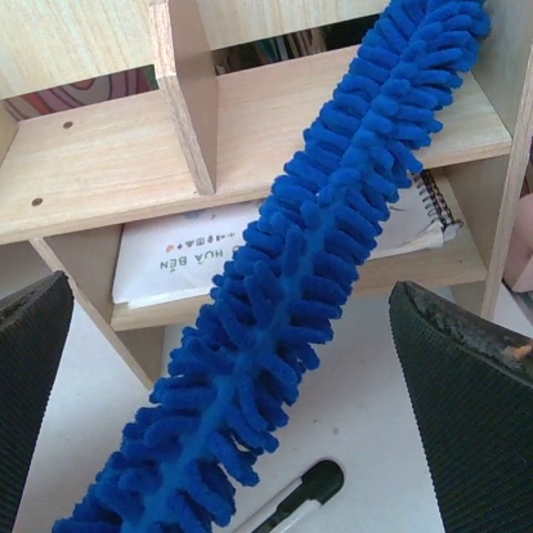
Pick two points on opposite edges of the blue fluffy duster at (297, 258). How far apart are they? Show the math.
Physical size ≈ 5.8 cm
Edges: (248, 227), (351, 292)
Size in pixels = √((351 - 248)² + (292 - 227)²) = 122 px
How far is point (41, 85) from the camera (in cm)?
42.3
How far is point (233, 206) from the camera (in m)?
0.473
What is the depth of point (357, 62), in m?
0.290
